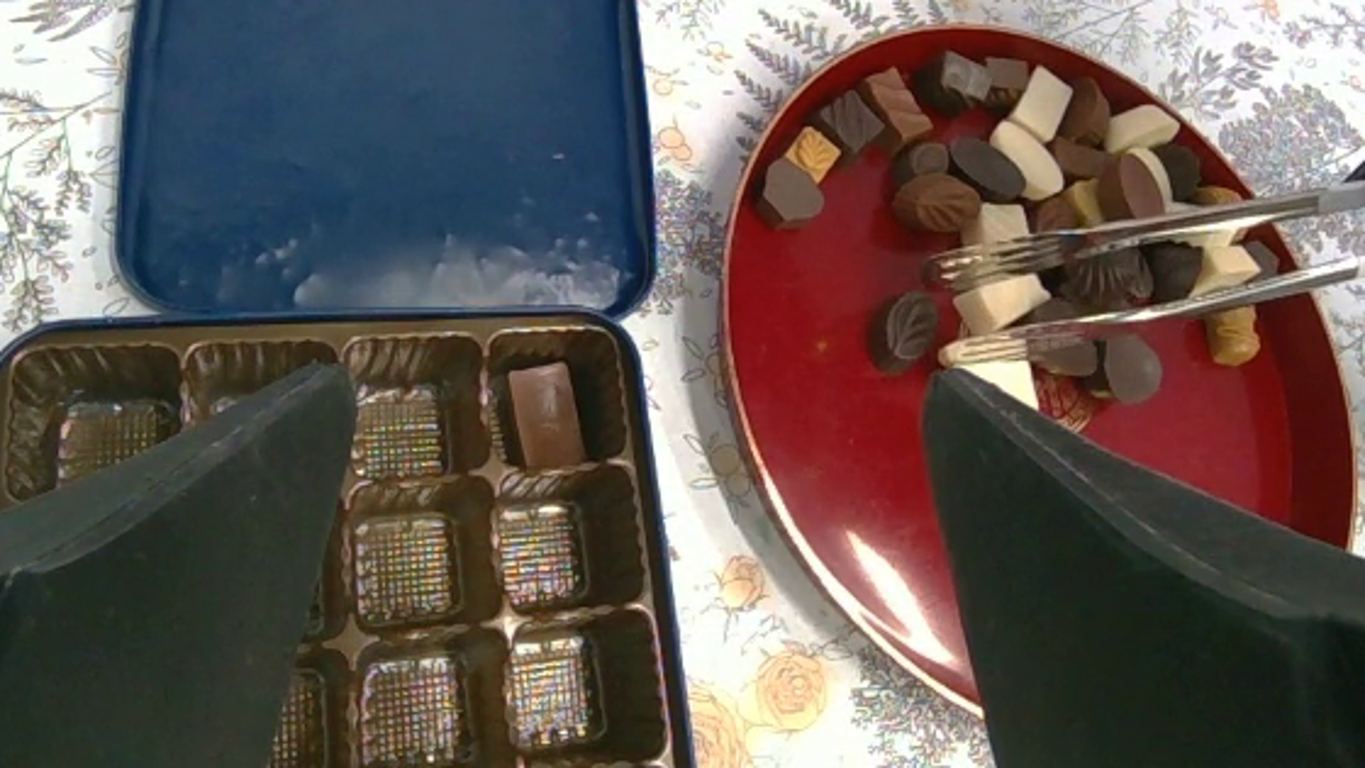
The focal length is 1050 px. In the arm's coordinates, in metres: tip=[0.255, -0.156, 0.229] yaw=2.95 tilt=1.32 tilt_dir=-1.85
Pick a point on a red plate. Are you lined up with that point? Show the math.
Red plate: pixel (1239, 430)
Going straight down, the gripper lands at: (437, 579)
Error right in the picture ≈ 0.350 m
Error up in the picture ≈ 0.077 m
Picture right, in the arm's axes = (cos(yaw), sin(yaw)) = (cos(2.95), sin(2.95)) = (-0.982, 0.190)
Picture up, in the arm's axes = (-sin(yaw), cos(yaw)) = (-0.190, -0.982)
Move = error right * picture right + error up * picture up = 0.350 * (-0.982, 0.190) + 0.077 * (-0.190, -0.982) = (-0.358, -0.009) m
Target = tip + move = (0.255, -0.156) + (-0.358, -0.009) = (-0.103, -0.165) m
Length of the move = sqrt((-0.358)^2 + (-0.009)^2) = 0.358 m
Lined up (within 0.02 m)? 0.358 >= 0.02, so no
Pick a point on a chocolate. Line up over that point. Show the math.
Chocolate: pixel (981, 167)
Going straight down, the gripper lands at: (437, 579)
Error right in the picture ≈ 0.213 m
Error up in the picture ≈ 0.176 m
Picture right, in the arm's axes = (cos(yaw), sin(yaw)) = (cos(2.95), sin(2.95)) = (-0.982, 0.190)
Picture up, in the arm's axes = (-sin(yaw), cos(yaw)) = (-0.190, -0.982)
Move = error right * picture right + error up * picture up = 0.213 * (-0.982, 0.190) + 0.176 * (-0.190, -0.982) = (-0.243, -0.132) m
Target = tip + move = (0.255, -0.156) + (-0.243, -0.132) = (0.012, -0.288) m
Length of the move = sqrt((-0.243)^2 + (-0.132)^2) = 0.277 m
Already lined up (within 0.02 m)? 0.277 >= 0.02, so no
